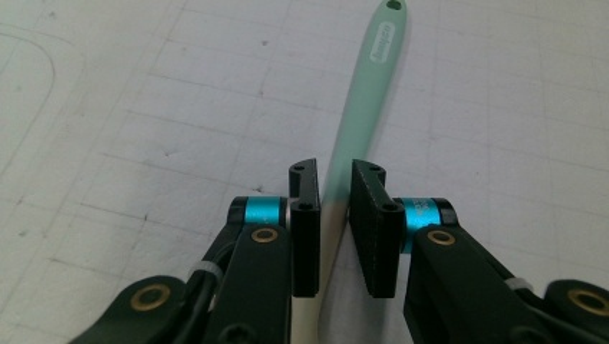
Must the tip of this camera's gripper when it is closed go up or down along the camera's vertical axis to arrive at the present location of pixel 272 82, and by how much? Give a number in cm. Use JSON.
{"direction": "up", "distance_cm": 4.5}

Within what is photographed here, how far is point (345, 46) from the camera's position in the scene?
140 millimetres

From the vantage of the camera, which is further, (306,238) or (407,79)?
(407,79)

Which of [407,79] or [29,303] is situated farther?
[407,79]

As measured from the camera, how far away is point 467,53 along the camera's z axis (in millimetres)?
142

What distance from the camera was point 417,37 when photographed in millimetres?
144

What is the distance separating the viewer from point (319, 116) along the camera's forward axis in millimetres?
126

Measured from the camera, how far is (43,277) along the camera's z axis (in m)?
0.099

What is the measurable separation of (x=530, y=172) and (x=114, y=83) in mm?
171

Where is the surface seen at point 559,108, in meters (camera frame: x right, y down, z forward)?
(0.109, -0.027, 0.133)

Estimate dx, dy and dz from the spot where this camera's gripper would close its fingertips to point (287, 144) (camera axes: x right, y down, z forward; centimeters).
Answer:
(-1.6, -1.8, 0.7)

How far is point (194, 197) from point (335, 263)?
5.5 cm

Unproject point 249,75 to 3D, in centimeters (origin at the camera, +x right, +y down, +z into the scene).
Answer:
(-2.4, -4.1, 13.2)

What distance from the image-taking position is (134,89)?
0.418ft

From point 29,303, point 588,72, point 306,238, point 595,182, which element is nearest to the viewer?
point 306,238

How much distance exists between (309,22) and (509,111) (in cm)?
9.6

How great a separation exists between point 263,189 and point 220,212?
0.017 metres

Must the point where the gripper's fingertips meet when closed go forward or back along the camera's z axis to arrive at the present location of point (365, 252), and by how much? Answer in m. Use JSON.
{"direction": "back", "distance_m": 0.032}

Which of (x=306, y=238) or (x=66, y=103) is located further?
(x=66, y=103)

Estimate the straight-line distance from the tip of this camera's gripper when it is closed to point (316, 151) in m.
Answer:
0.017

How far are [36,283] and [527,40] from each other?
220mm

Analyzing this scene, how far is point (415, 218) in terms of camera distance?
0.075m

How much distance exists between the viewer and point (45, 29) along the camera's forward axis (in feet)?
0.451

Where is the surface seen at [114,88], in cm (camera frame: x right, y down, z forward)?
(-7.8, -3.5, 12.7)

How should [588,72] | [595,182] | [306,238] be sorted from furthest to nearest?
[588,72]
[595,182]
[306,238]

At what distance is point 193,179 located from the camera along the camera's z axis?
0.373 ft

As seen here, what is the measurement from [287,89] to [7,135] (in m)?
0.108
